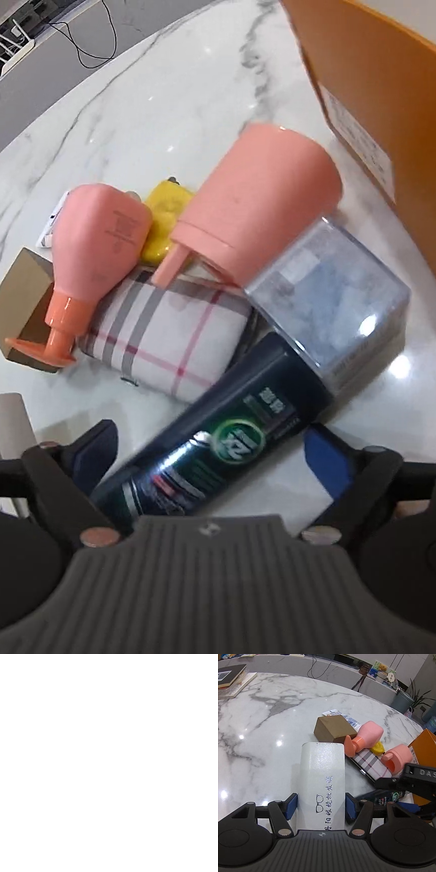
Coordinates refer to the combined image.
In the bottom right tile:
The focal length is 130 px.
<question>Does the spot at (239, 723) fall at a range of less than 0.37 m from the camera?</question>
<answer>Yes</answer>
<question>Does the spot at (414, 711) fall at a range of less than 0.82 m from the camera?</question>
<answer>No</answer>
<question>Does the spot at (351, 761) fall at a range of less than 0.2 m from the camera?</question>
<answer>No</answer>
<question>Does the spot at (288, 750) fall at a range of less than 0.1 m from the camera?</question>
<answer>No</answer>
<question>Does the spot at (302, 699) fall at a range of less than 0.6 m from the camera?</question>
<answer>Yes</answer>
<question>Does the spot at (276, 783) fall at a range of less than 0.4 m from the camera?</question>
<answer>Yes</answer>
